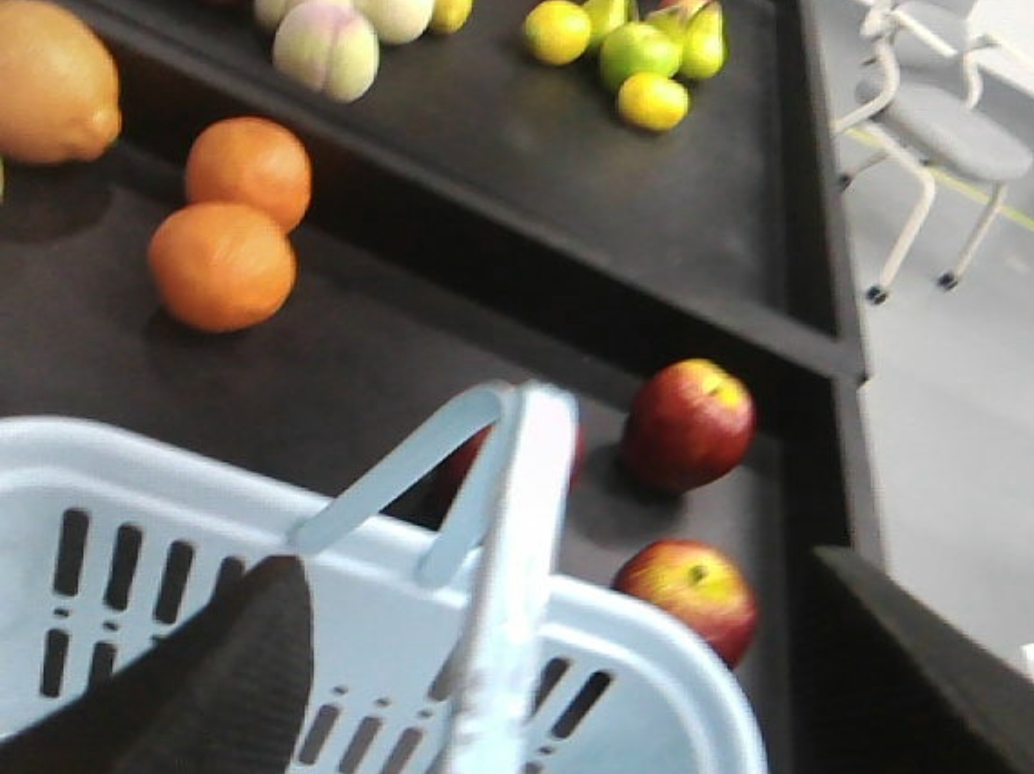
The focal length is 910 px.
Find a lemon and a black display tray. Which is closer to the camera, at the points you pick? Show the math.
Lemon: pixel (557, 28), depth ≈ 95.6 cm
Black display tray: pixel (432, 290), depth ≈ 65.2 cm
Depths: 65.2 < 95.6
Closer: black display tray
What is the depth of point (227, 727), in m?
0.091
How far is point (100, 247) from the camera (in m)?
0.563
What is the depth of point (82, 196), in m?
0.581
